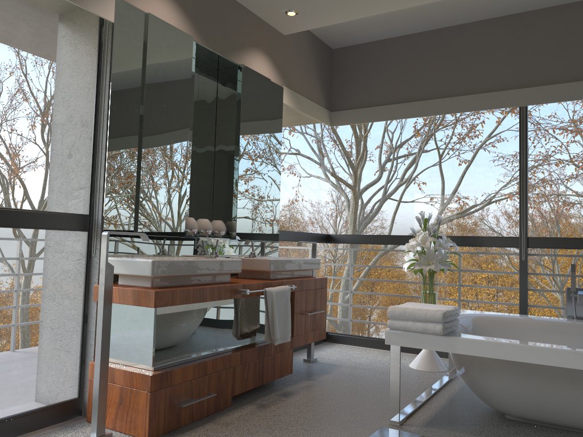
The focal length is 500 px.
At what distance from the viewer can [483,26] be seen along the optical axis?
447 cm

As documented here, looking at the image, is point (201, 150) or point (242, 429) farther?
point (201, 150)

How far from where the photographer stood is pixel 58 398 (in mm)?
5724

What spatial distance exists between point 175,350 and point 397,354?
46.7 inches

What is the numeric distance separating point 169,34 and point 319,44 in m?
2.15

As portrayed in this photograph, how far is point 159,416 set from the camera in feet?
8.05

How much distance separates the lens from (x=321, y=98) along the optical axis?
4996 mm

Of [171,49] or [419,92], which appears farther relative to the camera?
[419,92]

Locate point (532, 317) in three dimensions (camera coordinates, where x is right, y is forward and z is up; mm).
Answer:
(1664, 3484, -721)

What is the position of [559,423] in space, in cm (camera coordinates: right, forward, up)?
(142, 268, -112)

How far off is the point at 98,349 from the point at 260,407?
1.04 metres

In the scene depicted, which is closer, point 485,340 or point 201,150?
point 485,340

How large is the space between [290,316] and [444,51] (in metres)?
2.89

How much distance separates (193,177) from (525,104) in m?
2.81

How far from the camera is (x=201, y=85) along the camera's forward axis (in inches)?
148

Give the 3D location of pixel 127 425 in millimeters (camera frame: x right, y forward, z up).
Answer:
(-799, 2464, -1035)

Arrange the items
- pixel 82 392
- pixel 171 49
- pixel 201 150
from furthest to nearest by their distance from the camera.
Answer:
pixel 201 150 → pixel 171 49 → pixel 82 392

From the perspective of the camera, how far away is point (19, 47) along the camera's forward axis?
7.09 metres

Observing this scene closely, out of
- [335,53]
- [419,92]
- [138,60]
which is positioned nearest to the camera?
[138,60]

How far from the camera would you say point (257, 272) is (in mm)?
3564

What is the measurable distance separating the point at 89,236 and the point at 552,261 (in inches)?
1341

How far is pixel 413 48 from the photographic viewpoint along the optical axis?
4.78 metres

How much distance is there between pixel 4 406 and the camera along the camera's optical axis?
5815 millimetres
